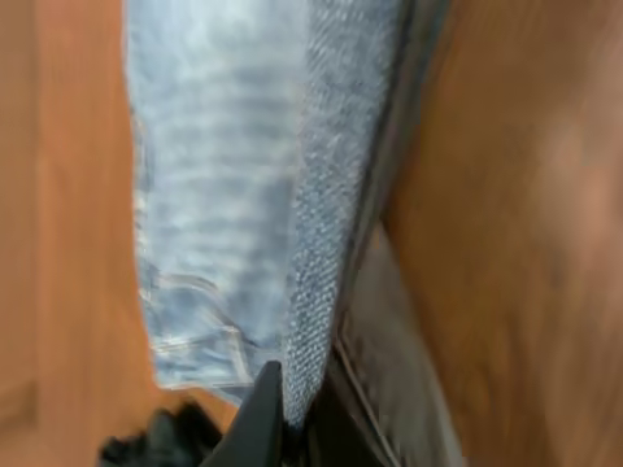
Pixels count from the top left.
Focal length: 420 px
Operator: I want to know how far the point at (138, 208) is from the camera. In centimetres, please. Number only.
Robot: 39.5
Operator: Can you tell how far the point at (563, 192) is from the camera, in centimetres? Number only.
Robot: 20.0
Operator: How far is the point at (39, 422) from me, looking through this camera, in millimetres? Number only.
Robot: 695
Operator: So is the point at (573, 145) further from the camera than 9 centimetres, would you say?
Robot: yes
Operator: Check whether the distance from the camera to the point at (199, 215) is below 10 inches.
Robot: no
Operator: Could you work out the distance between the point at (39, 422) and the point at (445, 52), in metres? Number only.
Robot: 0.827
